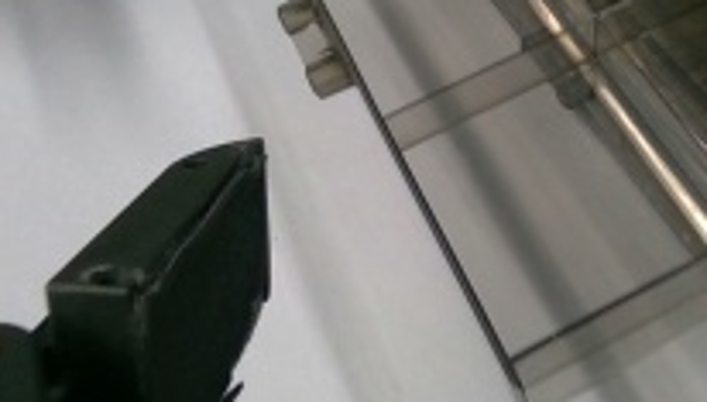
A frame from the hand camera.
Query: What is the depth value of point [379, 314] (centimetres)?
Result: 26.0 cm
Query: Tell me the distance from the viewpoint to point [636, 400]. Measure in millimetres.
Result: 228 mm
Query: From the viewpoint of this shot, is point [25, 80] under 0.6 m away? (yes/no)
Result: Yes
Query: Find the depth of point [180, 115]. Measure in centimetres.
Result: 31.9 cm
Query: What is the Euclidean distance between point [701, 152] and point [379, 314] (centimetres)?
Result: 11.8 cm
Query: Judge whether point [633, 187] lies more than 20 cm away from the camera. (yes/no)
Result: Yes
